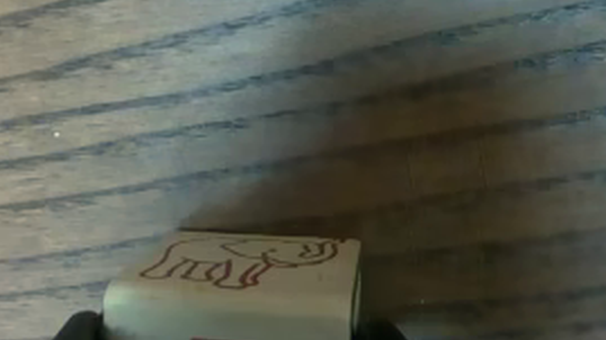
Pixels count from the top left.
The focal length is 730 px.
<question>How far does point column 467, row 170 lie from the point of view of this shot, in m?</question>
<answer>Approximately 0.111 m.</answer>
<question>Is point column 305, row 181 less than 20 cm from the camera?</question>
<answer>Yes.</answer>
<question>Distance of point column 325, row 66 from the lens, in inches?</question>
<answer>Approximately 4.4 in.</answer>
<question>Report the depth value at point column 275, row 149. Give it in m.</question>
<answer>0.115 m.</answer>
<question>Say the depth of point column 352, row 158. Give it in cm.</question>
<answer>Roughly 11.4 cm.</answer>
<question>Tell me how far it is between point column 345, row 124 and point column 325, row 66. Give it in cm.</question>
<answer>1.0 cm or so.</answer>
